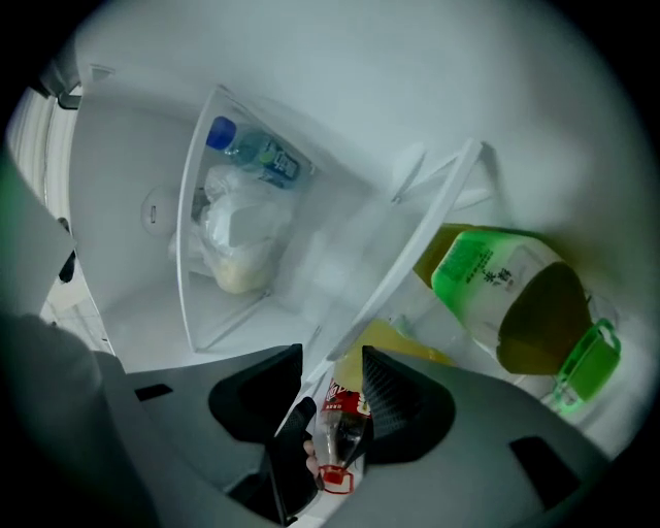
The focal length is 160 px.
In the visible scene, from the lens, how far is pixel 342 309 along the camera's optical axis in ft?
1.38

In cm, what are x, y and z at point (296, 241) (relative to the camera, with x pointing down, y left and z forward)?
(-6.5, 8.4, 37.6)

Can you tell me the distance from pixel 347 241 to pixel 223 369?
32.6cm

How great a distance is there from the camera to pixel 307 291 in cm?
42.6

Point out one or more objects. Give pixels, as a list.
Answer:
- cola bottle (335,424)
- shelf (416,234)

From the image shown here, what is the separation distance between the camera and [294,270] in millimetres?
410

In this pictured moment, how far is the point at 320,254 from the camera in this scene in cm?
37.7

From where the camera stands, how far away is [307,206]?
0.34 m

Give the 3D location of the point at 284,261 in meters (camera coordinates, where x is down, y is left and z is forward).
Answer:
(-0.017, 0.123, 0.404)

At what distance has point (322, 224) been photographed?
13.59 inches

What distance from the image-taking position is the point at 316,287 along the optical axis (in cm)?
41.6

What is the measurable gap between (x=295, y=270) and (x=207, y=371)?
0.37 m

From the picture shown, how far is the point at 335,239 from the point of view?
0.35 metres
